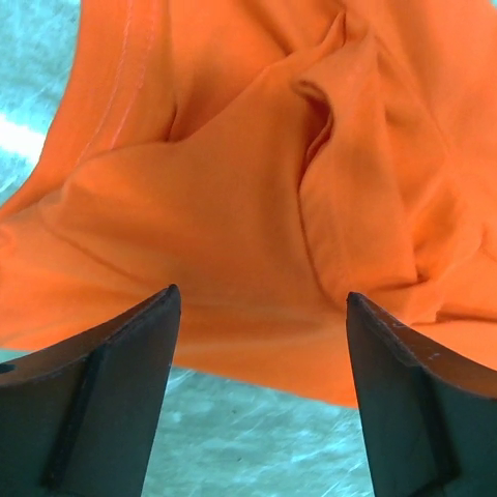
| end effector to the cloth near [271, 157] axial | 60 mm. |
